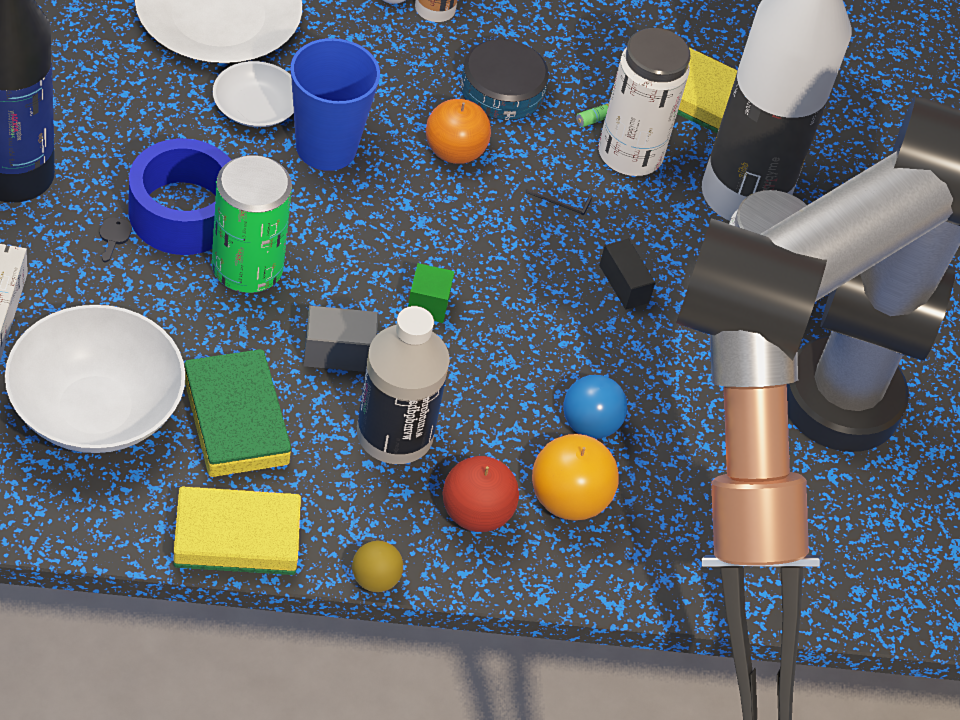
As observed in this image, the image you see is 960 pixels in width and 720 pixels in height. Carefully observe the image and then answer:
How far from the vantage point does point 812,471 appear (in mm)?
2016

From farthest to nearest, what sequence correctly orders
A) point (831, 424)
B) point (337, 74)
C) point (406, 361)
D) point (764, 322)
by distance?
point (337, 74)
point (831, 424)
point (406, 361)
point (764, 322)

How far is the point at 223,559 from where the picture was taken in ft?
6.094

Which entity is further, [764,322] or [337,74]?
[337,74]

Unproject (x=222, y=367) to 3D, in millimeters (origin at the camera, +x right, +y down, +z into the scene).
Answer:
(-226, 7, 1966)

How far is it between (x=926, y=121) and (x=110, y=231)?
772mm

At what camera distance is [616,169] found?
2.194m

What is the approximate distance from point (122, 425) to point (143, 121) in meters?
0.360

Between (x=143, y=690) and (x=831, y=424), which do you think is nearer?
(x=831, y=424)

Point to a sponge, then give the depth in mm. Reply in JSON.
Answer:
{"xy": [236, 413], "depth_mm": 1939}

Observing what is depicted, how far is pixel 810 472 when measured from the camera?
2.015 metres

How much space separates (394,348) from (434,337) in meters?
0.037

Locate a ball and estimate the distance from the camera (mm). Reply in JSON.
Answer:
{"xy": [595, 406], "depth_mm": 1963}

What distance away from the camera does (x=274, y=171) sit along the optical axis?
1.982 m

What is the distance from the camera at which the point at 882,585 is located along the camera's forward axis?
195.3 centimetres

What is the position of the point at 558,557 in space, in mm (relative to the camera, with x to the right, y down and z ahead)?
(67, 170, 1925)

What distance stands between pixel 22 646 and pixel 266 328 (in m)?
0.896

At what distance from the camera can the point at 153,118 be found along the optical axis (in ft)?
7.098

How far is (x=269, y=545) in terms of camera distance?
186.4cm
